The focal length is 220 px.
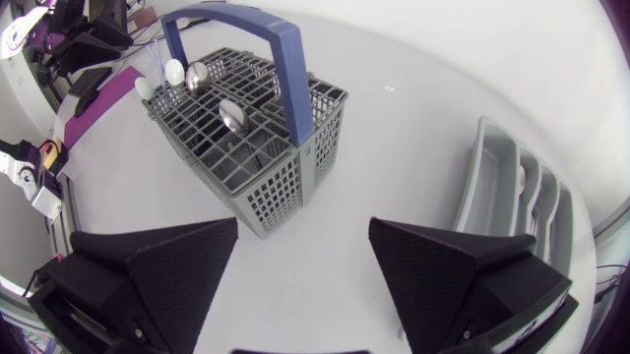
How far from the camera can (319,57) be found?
0.48 metres

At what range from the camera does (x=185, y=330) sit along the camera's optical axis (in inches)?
1.98

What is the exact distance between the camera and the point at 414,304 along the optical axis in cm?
6.1

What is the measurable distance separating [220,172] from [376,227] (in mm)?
123

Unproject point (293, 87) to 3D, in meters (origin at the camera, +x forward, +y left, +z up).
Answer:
(0.135, 0.008, 0.050)

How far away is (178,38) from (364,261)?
351 mm

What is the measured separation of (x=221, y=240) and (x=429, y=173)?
0.30m

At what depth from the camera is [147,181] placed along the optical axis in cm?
29.5

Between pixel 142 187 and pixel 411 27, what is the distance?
2.457 ft

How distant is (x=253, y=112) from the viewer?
0.634 ft

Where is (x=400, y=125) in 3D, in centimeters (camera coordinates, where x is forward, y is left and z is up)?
(35.0, -15.9, 6.8)

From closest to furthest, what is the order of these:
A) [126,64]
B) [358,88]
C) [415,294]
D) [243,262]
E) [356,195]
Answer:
[415,294], [243,262], [356,195], [358,88], [126,64]

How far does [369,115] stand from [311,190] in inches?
7.37

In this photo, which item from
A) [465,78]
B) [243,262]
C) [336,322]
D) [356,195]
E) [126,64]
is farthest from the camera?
[126,64]

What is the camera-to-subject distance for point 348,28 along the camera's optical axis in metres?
0.61

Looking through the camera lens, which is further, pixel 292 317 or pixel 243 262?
pixel 243 262

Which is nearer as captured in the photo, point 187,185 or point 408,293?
point 408,293

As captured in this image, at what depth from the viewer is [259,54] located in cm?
50.3

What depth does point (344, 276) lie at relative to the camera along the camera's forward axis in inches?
8.70

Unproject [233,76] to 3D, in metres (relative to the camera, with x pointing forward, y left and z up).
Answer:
(0.232, 0.082, 0.102)

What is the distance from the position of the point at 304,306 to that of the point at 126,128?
1.613 ft

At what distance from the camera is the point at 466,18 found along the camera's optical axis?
0.37 m

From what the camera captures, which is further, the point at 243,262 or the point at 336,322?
the point at 243,262
